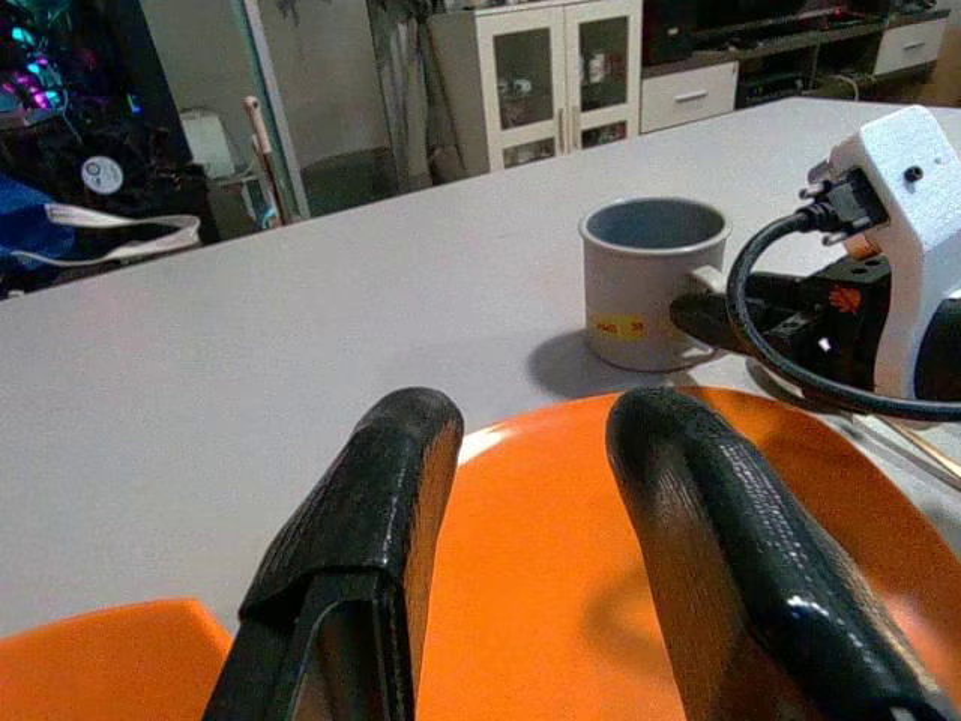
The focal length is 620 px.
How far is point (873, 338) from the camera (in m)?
0.228
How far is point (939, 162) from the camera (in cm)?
20.6
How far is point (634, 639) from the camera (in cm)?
20.9
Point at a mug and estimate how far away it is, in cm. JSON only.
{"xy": [665, 259], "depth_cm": 31.2}
